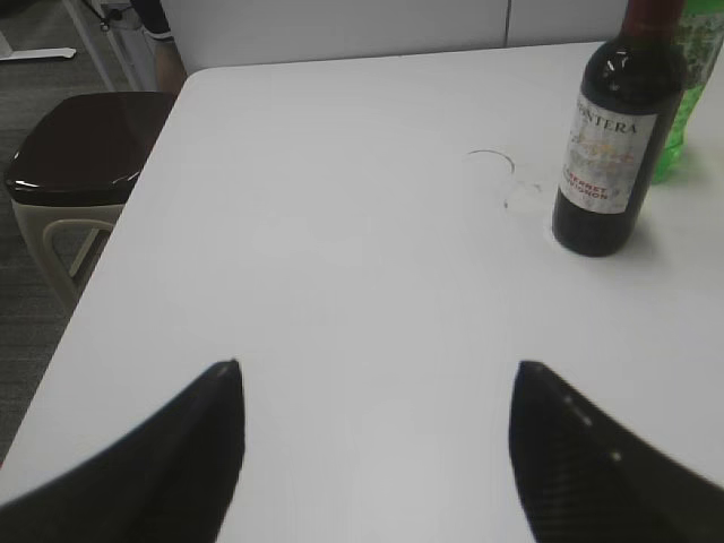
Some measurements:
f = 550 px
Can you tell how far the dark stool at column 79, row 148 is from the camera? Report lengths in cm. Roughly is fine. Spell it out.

Ninety-nine centimetres.

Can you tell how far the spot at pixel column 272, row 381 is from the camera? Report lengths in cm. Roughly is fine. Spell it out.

Thirty-eight centimetres.

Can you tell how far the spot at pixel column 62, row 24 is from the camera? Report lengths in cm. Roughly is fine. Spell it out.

Two hundred fifty-two centimetres.

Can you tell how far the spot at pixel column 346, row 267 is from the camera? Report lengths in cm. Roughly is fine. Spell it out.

Forty-four centimetres.

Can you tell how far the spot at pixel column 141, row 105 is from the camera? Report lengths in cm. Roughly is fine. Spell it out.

One hundred seven centimetres.

